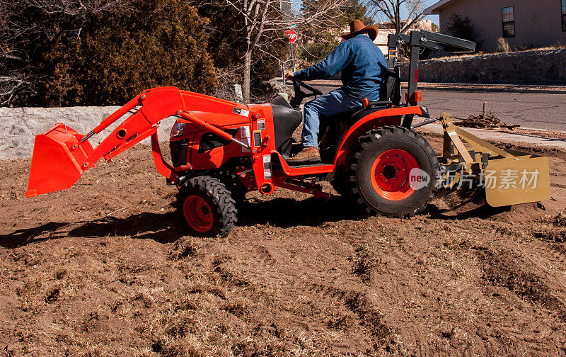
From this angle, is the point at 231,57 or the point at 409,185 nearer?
the point at 409,185

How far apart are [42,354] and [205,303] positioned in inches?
44.1

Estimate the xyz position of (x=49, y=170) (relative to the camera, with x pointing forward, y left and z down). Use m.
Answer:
(4.87, 2.26, -0.08)

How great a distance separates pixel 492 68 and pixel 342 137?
20072 mm

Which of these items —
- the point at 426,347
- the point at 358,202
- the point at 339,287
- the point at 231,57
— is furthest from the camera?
the point at 231,57

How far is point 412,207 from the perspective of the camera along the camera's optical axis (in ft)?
17.3

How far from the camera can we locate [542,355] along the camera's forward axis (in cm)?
306

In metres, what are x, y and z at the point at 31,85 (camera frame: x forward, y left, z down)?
(11.03, 5.52, -2.04)

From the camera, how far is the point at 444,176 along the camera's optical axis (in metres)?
5.30

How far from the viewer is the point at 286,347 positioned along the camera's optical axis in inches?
128

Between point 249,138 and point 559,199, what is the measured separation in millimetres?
3647

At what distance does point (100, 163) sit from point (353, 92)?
221 inches

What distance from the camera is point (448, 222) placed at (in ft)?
17.3

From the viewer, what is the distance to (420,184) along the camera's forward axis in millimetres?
5238

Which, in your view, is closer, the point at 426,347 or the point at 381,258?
the point at 426,347

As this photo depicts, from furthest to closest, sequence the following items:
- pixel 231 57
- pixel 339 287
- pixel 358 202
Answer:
pixel 231 57 → pixel 358 202 → pixel 339 287

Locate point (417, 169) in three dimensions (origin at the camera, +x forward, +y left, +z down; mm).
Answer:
(5223, -1399, -92)

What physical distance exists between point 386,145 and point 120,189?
424 centimetres

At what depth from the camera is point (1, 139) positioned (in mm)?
9430

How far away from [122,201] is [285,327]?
413 cm

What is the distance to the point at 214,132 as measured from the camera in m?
5.08

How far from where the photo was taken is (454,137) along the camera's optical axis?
214 inches
